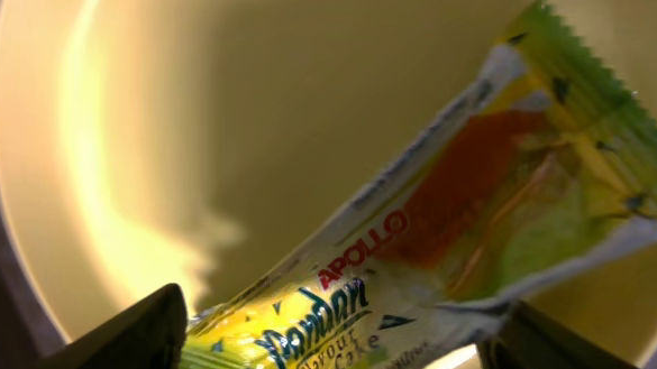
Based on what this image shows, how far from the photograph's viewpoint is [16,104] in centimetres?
11.3

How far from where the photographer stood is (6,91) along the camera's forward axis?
11.2 cm

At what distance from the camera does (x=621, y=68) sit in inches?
3.43

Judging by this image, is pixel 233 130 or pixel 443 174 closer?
pixel 443 174

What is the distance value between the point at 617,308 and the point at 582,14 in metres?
0.07

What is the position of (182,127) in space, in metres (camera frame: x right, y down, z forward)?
(-0.047, -0.018, 0.115)

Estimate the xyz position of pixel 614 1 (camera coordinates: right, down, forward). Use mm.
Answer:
(67, -43, 86)

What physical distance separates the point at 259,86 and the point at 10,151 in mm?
85

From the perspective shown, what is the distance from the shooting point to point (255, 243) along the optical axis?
0.386 feet

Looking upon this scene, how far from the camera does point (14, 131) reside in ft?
0.38

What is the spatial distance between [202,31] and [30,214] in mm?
85

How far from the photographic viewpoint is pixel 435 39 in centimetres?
9.6

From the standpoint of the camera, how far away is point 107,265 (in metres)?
0.13

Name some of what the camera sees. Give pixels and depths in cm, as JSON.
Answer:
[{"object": "green-and-orange snack wrapper", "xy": [438, 239], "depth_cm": 9.7}]

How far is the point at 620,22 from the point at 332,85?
0.07 meters

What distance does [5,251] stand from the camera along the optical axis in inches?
5.99
